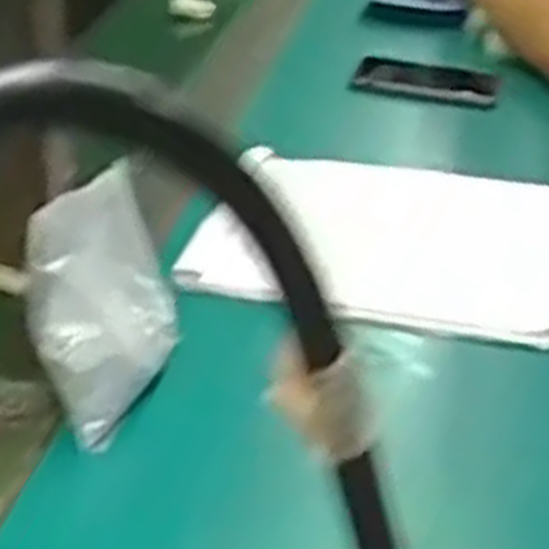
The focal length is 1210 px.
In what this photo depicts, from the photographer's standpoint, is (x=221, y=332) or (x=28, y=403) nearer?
(x=28, y=403)

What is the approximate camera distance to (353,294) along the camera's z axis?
1.03 meters

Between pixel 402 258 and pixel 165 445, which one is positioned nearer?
pixel 165 445

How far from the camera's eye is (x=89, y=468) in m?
0.64

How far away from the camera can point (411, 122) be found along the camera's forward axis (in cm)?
116.7

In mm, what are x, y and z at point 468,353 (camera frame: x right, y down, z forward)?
(121, 50, 751)

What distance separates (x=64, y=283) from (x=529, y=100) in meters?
0.62

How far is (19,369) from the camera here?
69.4cm

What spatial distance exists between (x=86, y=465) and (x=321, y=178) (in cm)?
40.4

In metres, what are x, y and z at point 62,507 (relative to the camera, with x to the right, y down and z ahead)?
(-0.104, 0.115, 0.603)

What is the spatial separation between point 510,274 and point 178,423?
41.3 cm

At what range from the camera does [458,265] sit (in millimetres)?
997

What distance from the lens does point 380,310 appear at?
3.424 ft

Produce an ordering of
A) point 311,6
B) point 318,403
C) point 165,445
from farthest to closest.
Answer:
point 311,6, point 165,445, point 318,403

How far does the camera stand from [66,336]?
2.125 feet

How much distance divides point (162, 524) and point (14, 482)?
8.0cm

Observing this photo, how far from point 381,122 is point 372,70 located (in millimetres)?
61

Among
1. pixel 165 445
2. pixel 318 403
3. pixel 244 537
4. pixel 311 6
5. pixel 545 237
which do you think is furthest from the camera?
pixel 311 6

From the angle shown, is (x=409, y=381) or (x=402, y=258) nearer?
(x=409, y=381)

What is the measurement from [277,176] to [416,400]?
310 mm

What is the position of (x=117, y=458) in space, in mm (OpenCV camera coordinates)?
(-83, 97, 647)

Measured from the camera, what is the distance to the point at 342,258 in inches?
40.14

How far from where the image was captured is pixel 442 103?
1.13m
